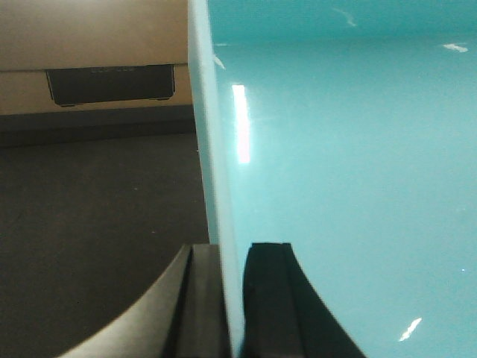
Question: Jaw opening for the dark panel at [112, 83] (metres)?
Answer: 0.069 metres

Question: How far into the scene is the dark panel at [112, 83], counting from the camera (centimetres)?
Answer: 75.3 centimetres

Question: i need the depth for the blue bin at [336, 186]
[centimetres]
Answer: 20.5 centimetres

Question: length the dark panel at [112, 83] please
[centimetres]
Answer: 24.3 centimetres

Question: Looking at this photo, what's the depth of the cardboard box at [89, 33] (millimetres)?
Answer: 695 millimetres

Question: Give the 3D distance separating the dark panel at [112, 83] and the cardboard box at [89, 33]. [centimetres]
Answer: 10.1 centimetres

